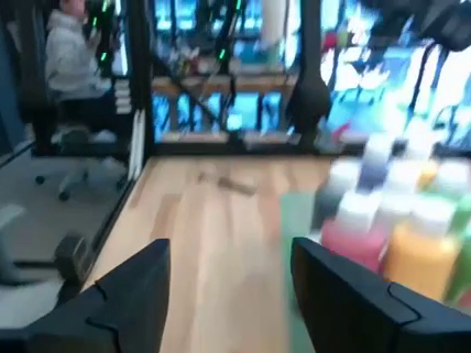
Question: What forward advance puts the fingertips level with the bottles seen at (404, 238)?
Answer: approx. 0.154 m

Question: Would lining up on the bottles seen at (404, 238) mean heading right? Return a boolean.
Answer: true

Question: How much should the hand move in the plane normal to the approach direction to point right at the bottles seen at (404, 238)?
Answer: 0.145 m to the right and 0.074 m down

